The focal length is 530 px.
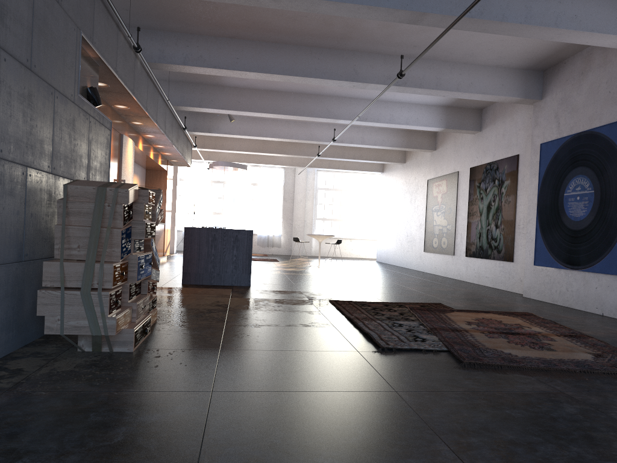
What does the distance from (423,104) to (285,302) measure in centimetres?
674

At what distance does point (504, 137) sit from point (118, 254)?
29.7 feet

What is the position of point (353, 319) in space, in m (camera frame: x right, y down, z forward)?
(0.24, 0.83, 5.85)

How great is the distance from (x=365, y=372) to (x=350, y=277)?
8.43 meters

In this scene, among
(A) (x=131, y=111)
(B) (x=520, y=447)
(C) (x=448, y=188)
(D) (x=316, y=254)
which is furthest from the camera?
(D) (x=316, y=254)

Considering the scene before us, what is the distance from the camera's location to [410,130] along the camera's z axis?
48.9 ft

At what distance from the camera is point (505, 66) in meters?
9.11

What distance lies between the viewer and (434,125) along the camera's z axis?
473 inches

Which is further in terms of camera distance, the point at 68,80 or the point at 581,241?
the point at 581,241

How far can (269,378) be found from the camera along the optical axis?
342 centimetres

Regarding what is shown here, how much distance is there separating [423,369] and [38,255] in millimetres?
3094

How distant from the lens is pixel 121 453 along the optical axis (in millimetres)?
2186

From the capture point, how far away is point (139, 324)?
13.7 ft

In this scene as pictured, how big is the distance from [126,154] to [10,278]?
18.9ft

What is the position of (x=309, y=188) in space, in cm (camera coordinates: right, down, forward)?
(-94, -236, 2303)

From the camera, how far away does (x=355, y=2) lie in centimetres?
582

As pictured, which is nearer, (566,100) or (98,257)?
(98,257)

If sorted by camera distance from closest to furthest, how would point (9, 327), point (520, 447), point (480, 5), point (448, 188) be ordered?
point (520, 447) → point (9, 327) → point (480, 5) → point (448, 188)

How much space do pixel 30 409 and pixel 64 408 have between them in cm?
16

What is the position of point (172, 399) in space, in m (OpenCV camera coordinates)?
(-0.86, 0.85, 2.91)

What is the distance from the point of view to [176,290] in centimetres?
793

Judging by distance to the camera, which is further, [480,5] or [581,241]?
[581,241]

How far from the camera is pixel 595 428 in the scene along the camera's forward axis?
277cm
